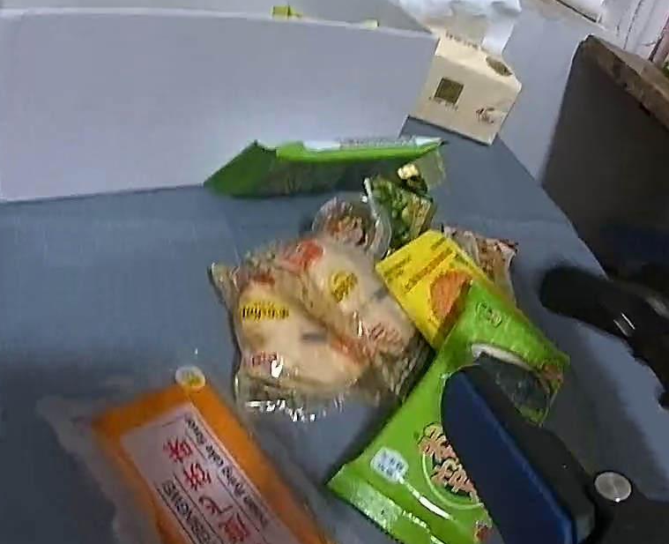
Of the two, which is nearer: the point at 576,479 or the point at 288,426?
the point at 576,479

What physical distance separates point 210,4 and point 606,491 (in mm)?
483

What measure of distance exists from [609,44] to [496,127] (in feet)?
1.304

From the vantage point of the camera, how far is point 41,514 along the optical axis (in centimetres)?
17.4

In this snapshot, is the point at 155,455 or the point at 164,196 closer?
the point at 155,455

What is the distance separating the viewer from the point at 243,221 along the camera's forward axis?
0.331 meters

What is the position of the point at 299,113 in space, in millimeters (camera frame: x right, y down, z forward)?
(-21, -100, 333)

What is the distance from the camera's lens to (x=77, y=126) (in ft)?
0.845

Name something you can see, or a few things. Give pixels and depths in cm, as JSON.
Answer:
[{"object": "orange packet", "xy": [225, 530], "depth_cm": 19.0}, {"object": "blue-grey table", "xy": [22, 274], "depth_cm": 24.3}]

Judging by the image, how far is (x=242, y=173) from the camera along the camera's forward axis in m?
0.314

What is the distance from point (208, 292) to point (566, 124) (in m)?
0.769

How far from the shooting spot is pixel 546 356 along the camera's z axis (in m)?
0.287

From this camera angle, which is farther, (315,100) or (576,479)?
(315,100)

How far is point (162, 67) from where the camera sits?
0.843 feet

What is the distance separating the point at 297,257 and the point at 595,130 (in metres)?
0.821

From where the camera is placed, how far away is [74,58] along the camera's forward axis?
22.7 centimetres

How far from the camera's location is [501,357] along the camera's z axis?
10.97 inches

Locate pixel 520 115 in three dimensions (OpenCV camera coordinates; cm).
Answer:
(29.9, -23.2, 79.0)
